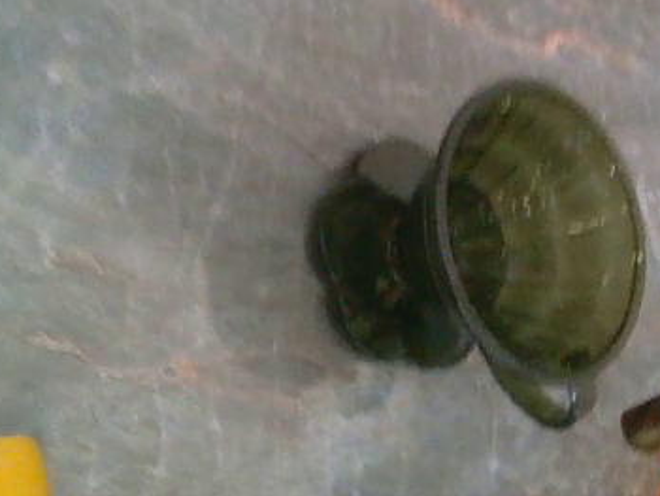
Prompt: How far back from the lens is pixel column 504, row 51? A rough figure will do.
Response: The z-distance from the camera to pixel column 504, row 51 is 37 centimetres.

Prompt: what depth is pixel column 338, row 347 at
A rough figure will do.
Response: The distance from the camera to pixel column 338, row 347 comes out to 29 centimetres.

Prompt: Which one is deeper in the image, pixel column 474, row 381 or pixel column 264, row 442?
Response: Of pixel column 264, row 442 and pixel column 474, row 381, the camera is farther from pixel column 474, row 381.

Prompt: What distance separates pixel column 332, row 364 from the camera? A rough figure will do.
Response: The camera is separated from pixel column 332, row 364 by 29 centimetres.

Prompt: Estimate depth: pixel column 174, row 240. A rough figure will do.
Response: The range from the camera to pixel column 174, row 240 is 26 centimetres.

